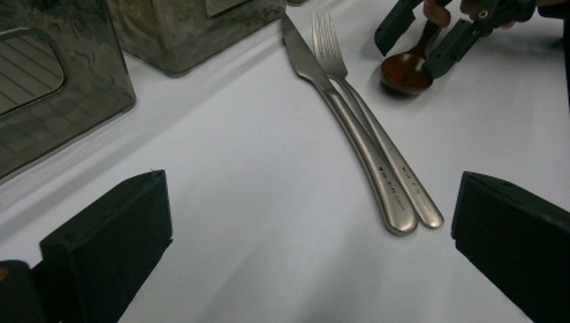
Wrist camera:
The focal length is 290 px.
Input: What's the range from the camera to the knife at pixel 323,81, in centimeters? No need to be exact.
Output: 22 centimeters or so.
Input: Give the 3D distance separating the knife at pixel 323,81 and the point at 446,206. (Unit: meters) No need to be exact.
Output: About 0.12 meters.
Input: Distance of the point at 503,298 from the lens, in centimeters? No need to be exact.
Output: Depth: 13 centimeters.
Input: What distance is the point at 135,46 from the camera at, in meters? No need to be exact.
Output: It's 0.21 meters away.
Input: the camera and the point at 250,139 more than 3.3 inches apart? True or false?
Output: True.
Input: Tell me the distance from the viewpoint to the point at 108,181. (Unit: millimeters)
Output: Looks like 151 millimeters.
